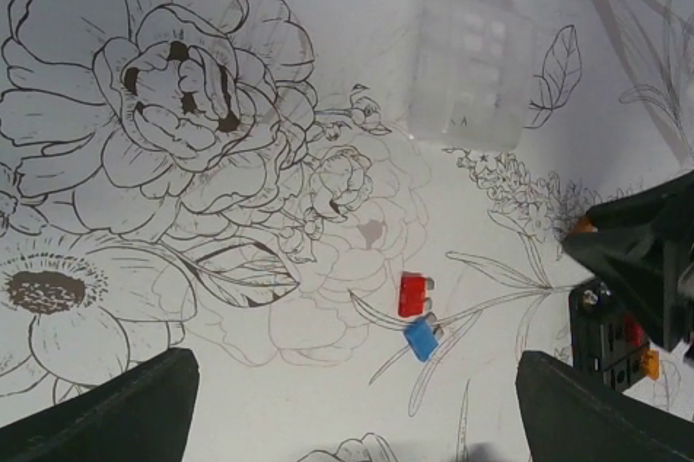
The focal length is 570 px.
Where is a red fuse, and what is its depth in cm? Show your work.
Location: (414, 303)
Opposite edges: (414, 315), (417, 274)
Size in the image = √((417 − 414)² + (315 − 274)²) = 41 px
Real size ≈ 1.9 cm
Depth = focal length × real size ÷ size in the image = 570 × 1.9 ÷ 41 = 26.4 cm
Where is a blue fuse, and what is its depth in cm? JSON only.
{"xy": [425, 334], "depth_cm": 27.9}
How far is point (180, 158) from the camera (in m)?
0.20
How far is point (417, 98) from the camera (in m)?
0.25
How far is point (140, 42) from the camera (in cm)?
19.0
